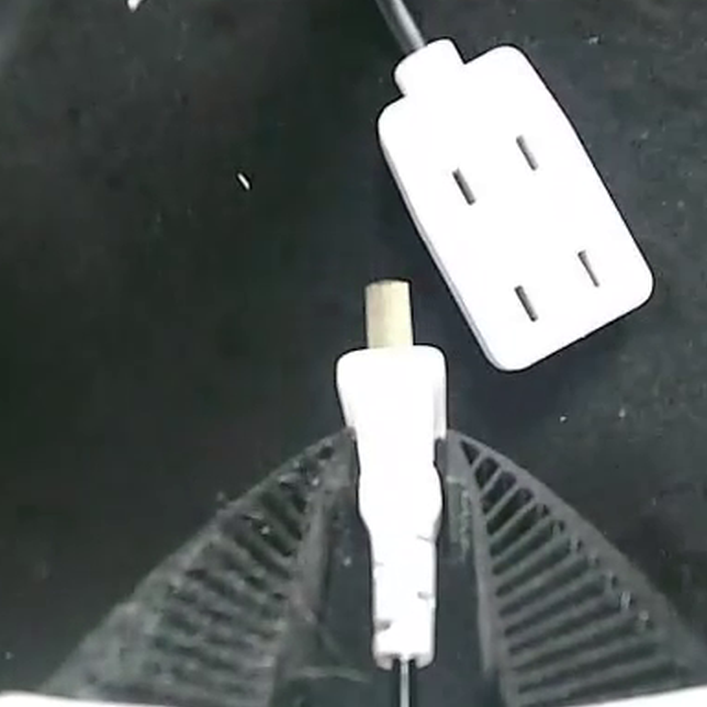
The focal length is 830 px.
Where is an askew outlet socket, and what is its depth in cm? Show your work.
Position in the image: (511, 230)
Endpoints: (426, 48), (581, 336)
Size in the image = √((581 - 426)² + (336 - 48)²) = 327 px
Actual size ≈ 5.3 cm
Distance from the camera = focal length · actual size / size in the image = 830 · 5.3 / 327 = 13.5 cm
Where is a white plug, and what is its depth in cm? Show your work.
Position in the image: (393, 450)
Endpoints: (388, 279), (399, 661)
Size in the image = √((399 - 388)² + (661 - 279)²) = 382 px
Actual size ≈ 5.7 cm
Distance from the camera = focal length · actual size / size in the image = 830 · 5.7 / 382 = 12.4 cm
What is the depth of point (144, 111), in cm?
15.1
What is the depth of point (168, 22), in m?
0.151
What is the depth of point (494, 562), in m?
0.101
